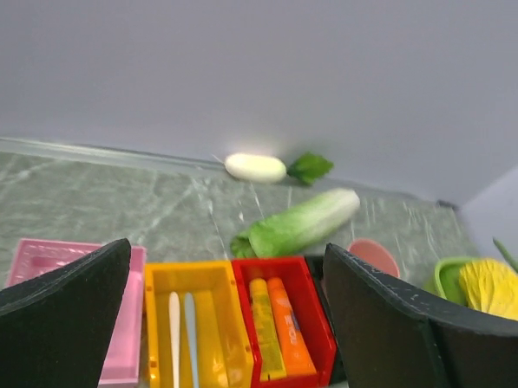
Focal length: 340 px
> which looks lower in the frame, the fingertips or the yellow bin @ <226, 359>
The yellow bin @ <226, 359> is lower in the frame.
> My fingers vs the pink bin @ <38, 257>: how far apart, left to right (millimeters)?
It's 259 mm left.
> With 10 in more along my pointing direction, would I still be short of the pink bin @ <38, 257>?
nope
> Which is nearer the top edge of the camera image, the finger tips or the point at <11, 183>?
The point at <11, 183> is closer to the top edge than the finger tips.
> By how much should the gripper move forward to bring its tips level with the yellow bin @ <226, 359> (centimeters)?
About 5.5 cm along the axis.
